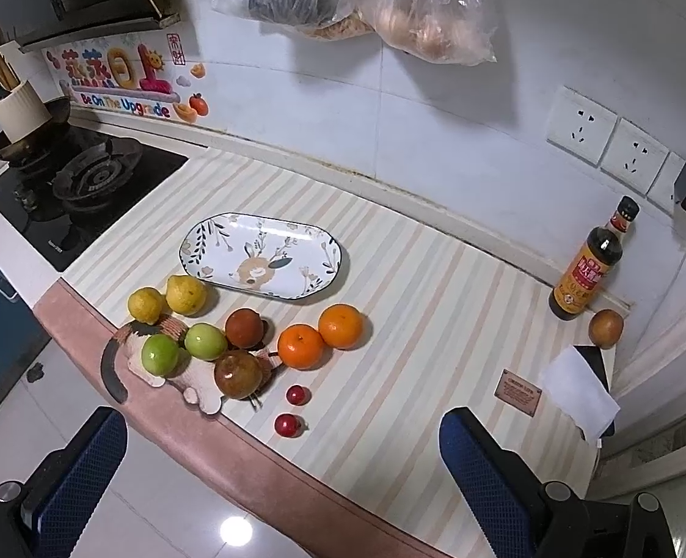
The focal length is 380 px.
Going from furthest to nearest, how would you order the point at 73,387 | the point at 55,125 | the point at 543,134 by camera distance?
the point at 73,387, the point at 55,125, the point at 543,134

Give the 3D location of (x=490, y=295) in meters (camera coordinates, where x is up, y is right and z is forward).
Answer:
(-0.025, 0.252, 0.608)

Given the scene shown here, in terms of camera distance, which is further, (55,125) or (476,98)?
(55,125)

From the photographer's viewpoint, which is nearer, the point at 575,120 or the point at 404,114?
the point at 575,120

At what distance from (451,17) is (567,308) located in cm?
47.4

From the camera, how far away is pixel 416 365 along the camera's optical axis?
528mm

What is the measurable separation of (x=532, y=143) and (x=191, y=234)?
58.3cm

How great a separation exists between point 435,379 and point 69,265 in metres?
0.710

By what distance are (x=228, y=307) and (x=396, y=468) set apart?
347 mm

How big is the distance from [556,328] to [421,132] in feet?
1.299

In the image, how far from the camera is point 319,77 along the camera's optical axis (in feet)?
1.920

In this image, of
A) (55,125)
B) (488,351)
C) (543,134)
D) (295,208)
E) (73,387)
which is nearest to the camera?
(543,134)

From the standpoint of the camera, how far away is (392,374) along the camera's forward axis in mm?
519

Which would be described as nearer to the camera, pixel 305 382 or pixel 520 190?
pixel 305 382

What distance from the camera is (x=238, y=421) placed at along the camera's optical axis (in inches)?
18.35

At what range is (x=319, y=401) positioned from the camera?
489 mm

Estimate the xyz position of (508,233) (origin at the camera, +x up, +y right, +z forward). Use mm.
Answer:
(82, 297, 626)

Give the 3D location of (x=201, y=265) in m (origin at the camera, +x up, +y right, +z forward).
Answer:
(0.025, -0.239, 0.612)

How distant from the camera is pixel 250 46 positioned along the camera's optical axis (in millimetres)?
588

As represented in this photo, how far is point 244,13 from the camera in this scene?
40.6 centimetres

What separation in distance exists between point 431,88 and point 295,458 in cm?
55.1

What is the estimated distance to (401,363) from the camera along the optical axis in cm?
52.9

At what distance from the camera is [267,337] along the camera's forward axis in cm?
54.6
